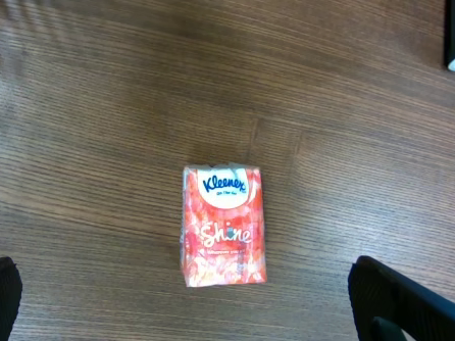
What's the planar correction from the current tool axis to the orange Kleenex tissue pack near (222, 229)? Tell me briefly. It's 0.023 m to the right and 0.058 m down.
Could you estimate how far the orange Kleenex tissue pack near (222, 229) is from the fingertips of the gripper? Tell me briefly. Around 0.114 m to the orange Kleenex tissue pack near (222, 229).
